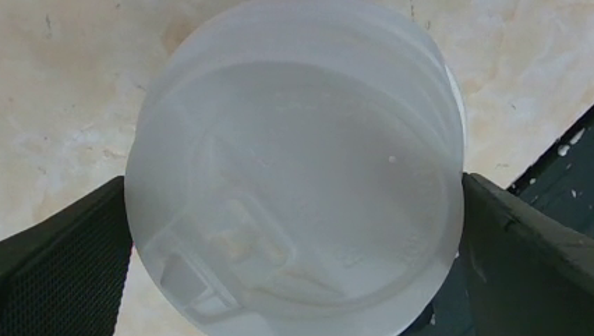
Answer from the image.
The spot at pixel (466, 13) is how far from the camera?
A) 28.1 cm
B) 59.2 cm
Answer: A)
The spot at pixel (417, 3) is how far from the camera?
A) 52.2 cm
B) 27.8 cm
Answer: B)
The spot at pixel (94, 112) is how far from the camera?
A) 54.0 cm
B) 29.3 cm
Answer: B)
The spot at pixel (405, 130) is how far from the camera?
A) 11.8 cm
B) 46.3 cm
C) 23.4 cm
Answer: A)
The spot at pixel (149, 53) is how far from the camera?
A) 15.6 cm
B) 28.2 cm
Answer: B)
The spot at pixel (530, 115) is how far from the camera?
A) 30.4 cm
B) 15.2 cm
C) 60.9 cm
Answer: A)
